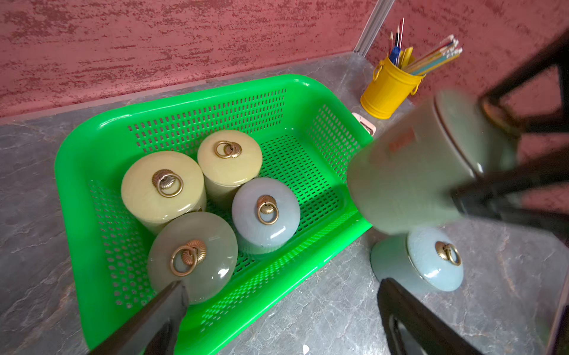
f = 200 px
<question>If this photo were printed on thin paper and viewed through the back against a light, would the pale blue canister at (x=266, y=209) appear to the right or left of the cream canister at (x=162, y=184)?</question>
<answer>Left</answer>
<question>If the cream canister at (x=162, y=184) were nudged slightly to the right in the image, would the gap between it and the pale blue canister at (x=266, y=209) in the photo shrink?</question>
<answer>Yes</answer>
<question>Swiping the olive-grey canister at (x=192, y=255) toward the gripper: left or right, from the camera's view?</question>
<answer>Right</answer>
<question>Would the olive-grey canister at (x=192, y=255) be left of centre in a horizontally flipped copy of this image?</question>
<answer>No</answer>
